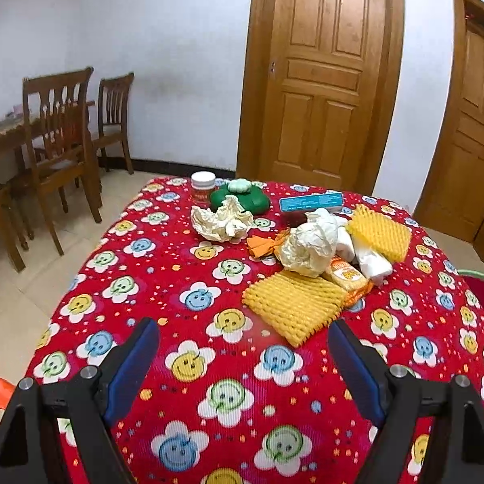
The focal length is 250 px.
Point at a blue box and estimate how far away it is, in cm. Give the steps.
Location: (311, 201)
Endpoints: (279, 206), (343, 201)
Size in pixels = √((343 − 279)² + (206 − 201)²) = 64 px
Physical size ≈ 8.9 cm
Depth = focal length × physical size ÷ size in pixels = 250 × 8.9 ÷ 64 = 34.8 cm
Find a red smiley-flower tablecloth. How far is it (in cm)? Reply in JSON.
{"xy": [208, 391], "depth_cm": 16.5}
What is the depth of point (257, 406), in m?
0.16
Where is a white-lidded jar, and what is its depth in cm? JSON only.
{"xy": [204, 185], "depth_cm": 38.6}
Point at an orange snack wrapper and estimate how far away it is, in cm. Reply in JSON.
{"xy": [347, 276], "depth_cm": 24.5}
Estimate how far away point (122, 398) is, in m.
0.07
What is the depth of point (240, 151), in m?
1.64
